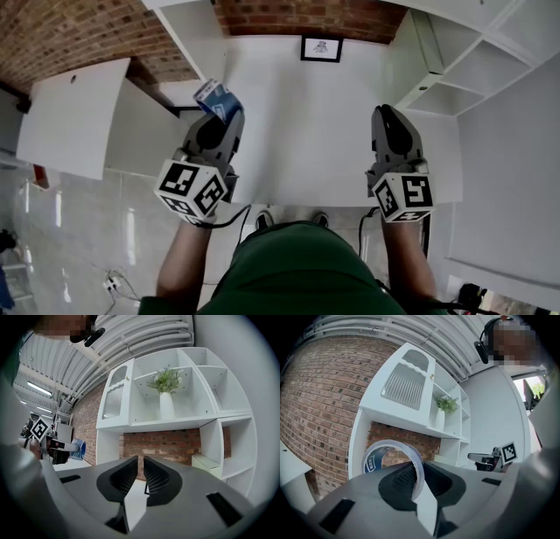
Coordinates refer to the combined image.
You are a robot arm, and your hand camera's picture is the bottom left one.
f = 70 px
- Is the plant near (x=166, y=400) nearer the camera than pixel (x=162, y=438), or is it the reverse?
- The plant near (x=166, y=400) is nearer.
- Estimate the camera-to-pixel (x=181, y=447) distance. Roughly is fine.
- I'd say 47cm.
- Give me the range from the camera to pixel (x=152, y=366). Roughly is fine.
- Looks like 54cm.
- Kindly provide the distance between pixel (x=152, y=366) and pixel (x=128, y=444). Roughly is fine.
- About 85cm apart.
